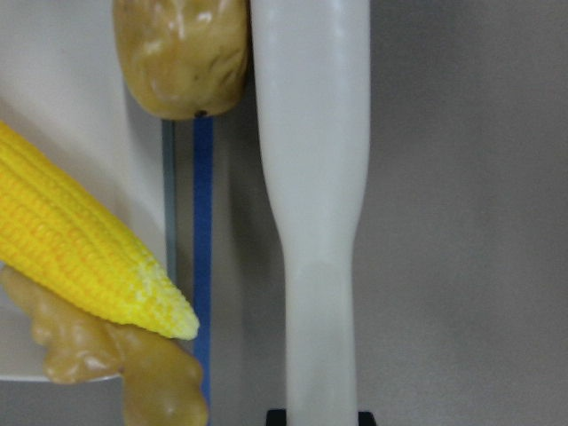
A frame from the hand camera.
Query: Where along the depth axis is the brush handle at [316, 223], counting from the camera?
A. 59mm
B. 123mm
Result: B. 123mm
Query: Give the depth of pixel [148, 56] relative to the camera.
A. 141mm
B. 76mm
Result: A. 141mm
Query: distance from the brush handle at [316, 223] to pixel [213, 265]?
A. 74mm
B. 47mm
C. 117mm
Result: C. 117mm
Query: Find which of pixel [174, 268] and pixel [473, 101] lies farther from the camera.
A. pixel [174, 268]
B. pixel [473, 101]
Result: A. pixel [174, 268]
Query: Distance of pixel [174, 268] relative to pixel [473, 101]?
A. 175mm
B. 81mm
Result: A. 175mm
